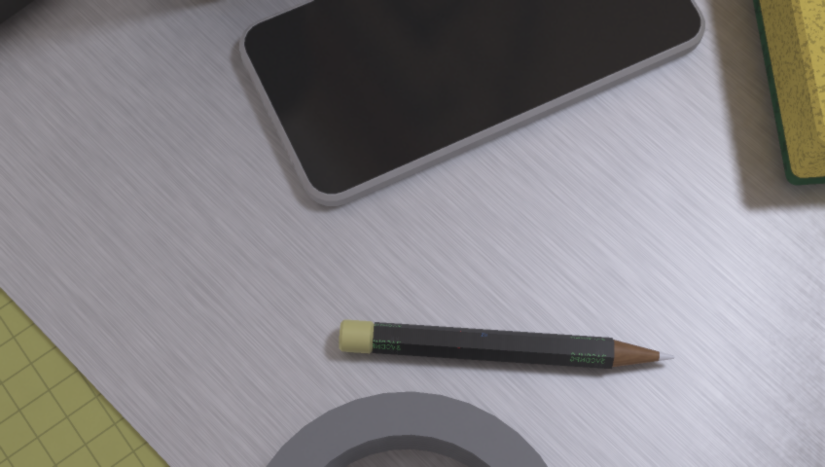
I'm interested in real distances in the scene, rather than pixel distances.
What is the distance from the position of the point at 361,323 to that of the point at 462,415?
0.160 ft

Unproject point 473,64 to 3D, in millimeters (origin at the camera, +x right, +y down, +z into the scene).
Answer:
(22, -60, 462)

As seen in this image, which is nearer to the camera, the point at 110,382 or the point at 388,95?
the point at 110,382

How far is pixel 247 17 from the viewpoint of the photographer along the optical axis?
0.477 m

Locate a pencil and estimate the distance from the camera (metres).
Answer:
(491, 344), 0.425 metres

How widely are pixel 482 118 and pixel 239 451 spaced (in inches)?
5.56

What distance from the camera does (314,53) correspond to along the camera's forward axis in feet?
1.519

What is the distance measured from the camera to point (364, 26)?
46.7 centimetres

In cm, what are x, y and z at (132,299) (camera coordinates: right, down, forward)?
(-9.5, 2.2, 43.9)

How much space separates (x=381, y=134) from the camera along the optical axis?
452mm

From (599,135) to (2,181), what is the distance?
0.211 metres

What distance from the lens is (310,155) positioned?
449 mm

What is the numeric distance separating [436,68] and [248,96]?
0.223 ft

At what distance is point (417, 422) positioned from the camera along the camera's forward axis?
40.2 centimetres

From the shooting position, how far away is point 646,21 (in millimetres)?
469

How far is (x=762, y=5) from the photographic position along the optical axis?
18.49 inches

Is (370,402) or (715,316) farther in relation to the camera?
(715,316)

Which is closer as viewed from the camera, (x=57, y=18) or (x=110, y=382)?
(x=110, y=382)
